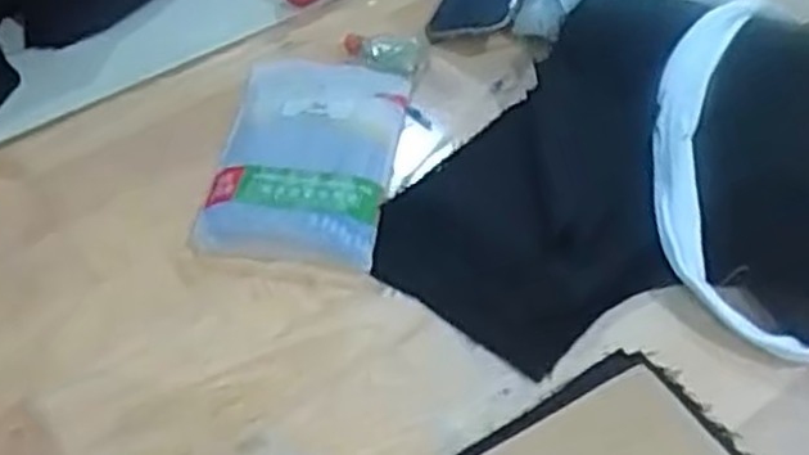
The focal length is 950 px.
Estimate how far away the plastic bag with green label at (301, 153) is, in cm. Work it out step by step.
Endpoints: (321, 62), (275, 259)
Real size ≈ 13.4 cm
Size in the image = sqrt((321 - 275)^2 + (259 - 62)^2) = 202 px
Distance = focal length * real size / size in the image = 950 * 13.4 / 202 = 63.0 cm
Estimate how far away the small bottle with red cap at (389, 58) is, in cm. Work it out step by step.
Endpoints: (342, 47), (427, 55)
Real size ≈ 6.2 cm
Size in the image = sqrt((427 - 342)^2 + (55 - 47)^2) = 85 px
Distance = focal length * real size / size in the image = 950 * 6.2 / 85 = 69.3 cm
